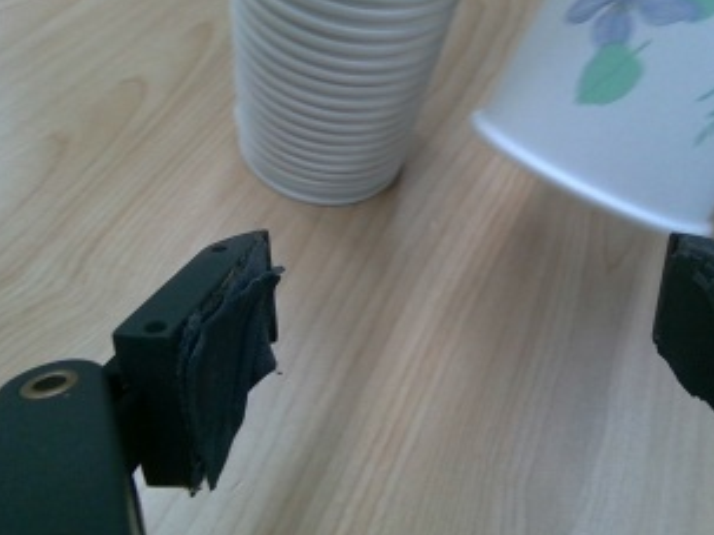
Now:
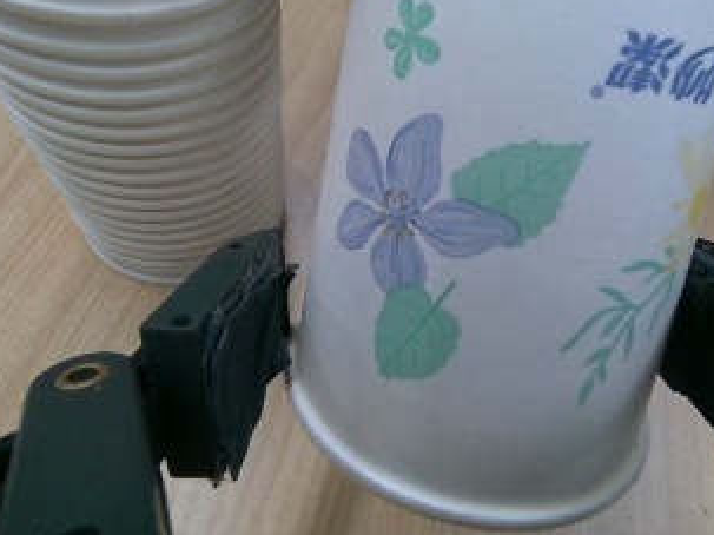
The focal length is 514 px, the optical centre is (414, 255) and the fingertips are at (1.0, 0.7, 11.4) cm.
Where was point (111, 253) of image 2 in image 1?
[263, 162]
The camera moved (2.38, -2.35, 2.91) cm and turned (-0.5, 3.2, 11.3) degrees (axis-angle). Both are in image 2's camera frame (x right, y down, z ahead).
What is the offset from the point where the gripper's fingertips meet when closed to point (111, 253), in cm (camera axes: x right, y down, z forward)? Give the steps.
Match in image 1: (263, 162)
Lens distortion: small
With the camera's turn undone = (263, 162) rotated by (0.5, -3.2, -11.3) degrees = (215, 190)
Shift in x = 215 − 111 = 104 px
Pixels from centre = 215 − 414 = -199 px
Depth = (focal length × move right − pixels from centre × move ahead) / shift = (514 × 2.38 − (-199) × 2.91) / 104 = (1223.32 − (-579.09)) / 104 = 1802.41 / 104 = 17.3 cm
Right of the camera = (x − centre x) × depth / focal length = (111 − 414) × 17.3 / 514 = -10.2 cm
Down from the camera = (y − centre y) × depth / focal length = (253 − 255) × 17.3 / 514 = -0.1 cm
Offset = (right, down, depth) − fingertips = (-10.2, -0.1, 17.3) − (1.0, 0.7, 11.4) = (-11.2, -0.8, 5.9) cm
If I closed now, would that point be between the fingertips? no
